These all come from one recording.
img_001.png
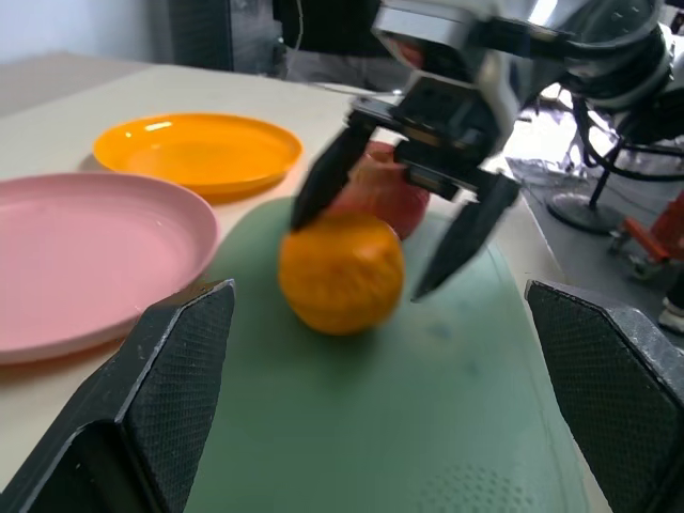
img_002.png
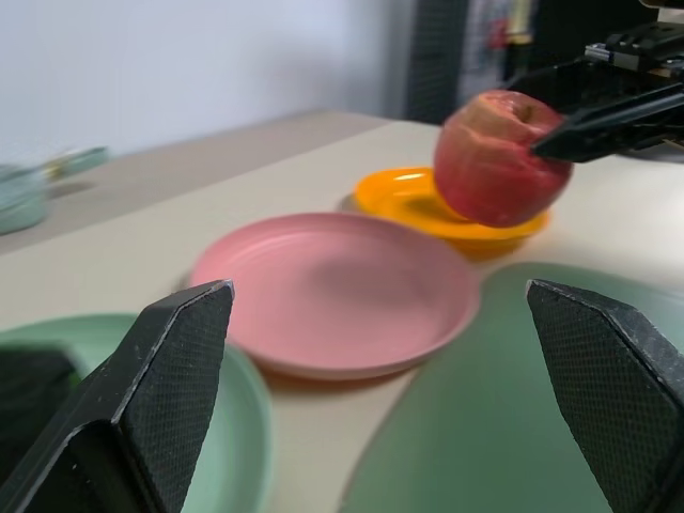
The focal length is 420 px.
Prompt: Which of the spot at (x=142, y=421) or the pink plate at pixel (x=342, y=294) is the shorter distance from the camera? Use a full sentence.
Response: The spot at (x=142, y=421) and the pink plate at pixel (x=342, y=294) differ in depth, and the closer of them is the spot at (x=142, y=421).

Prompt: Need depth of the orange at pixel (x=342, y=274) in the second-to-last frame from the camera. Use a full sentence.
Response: The orange at pixel (x=342, y=274) in the second-to-last frame lies at roughly 0.201 m from the camera.

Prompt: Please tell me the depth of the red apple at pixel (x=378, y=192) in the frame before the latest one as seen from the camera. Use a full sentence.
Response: Measured from the camera, the red apple at pixel (x=378, y=192) in the frame before the latest one is 0.274 m away.

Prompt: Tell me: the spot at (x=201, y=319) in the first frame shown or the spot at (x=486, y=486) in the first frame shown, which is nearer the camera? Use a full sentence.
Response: Comparing the spot at (x=201, y=319) in the first frame shown with the spot at (x=486, y=486) in the first frame shown, the nearer to the camera is the spot at (x=201, y=319) in the first frame shown.

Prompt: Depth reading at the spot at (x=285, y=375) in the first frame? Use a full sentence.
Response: From the look of it, the spot at (x=285, y=375) in the first frame is 0.210 m from the camera.

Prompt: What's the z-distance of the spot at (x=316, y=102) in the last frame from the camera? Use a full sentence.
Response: The spot at (x=316, y=102) in the last frame appears at a camera distance of 0.935 m.

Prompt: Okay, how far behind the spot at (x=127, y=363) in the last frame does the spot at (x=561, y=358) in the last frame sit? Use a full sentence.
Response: The camera's distance to the spot at (x=561, y=358) in the last frame is greater than its distance to the spot at (x=127, y=363) in the last frame by 0.023 m.

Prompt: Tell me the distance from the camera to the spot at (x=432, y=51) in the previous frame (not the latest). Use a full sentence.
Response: In camera coordinates, the spot at (x=432, y=51) in the previous frame (not the latest) has a depth of 0.172 m.

